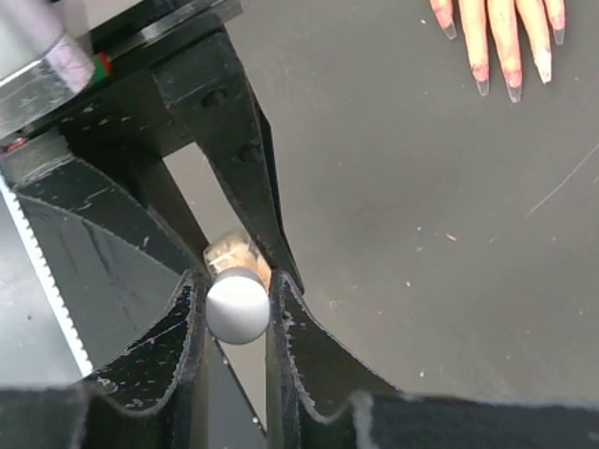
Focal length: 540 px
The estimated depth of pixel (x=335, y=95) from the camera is 18 inches.
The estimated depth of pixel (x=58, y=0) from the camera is 3 inches.
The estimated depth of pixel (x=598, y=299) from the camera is 16 inches.
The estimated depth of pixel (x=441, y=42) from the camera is 17 inches.
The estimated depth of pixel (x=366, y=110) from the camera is 18 inches.
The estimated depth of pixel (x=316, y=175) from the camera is 18 inches.
